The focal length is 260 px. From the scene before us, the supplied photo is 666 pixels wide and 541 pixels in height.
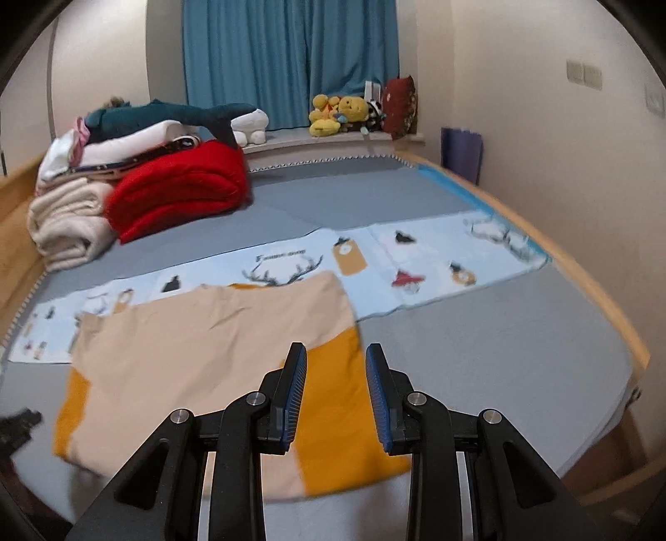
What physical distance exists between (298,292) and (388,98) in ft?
4.341

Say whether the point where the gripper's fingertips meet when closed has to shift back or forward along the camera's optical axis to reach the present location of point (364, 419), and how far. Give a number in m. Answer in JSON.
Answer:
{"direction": "forward", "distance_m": 0.154}

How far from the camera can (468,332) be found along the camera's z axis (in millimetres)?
412

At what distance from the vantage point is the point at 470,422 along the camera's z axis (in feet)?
0.222

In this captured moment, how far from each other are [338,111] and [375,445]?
1.467 m

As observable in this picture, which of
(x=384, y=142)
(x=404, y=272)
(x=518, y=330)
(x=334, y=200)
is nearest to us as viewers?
(x=518, y=330)

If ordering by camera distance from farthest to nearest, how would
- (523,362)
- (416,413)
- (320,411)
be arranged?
(523,362)
(320,411)
(416,413)

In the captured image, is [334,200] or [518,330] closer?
[518,330]

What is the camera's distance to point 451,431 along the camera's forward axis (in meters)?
0.062

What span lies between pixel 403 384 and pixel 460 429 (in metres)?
0.029

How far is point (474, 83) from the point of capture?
0.874m

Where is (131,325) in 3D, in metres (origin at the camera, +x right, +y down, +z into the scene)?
(-0.424, 0.089, 0.414)

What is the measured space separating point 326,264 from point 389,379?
1.651 feet

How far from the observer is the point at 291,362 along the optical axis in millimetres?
101

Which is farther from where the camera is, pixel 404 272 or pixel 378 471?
pixel 404 272

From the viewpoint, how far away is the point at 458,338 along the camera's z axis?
404 mm

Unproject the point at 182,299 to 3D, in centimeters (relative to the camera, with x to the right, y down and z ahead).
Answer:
(-30.3, 3.2, 45.3)

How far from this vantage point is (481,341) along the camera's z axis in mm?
393

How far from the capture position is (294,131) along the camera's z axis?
144.3 centimetres

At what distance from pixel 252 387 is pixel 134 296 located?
1.568 feet

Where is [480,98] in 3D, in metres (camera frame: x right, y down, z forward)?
(0.740, -0.933, 0.894)

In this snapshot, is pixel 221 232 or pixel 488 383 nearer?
pixel 488 383

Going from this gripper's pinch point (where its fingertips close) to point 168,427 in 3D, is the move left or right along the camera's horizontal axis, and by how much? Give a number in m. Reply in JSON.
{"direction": "left", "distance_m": 0.052}

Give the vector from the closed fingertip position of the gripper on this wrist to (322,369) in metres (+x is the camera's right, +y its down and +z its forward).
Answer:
(-0.016, 0.080, 0.205)

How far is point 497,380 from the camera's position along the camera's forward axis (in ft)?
1.087

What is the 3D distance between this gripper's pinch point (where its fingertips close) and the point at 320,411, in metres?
0.206

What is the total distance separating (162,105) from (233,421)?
1196 mm
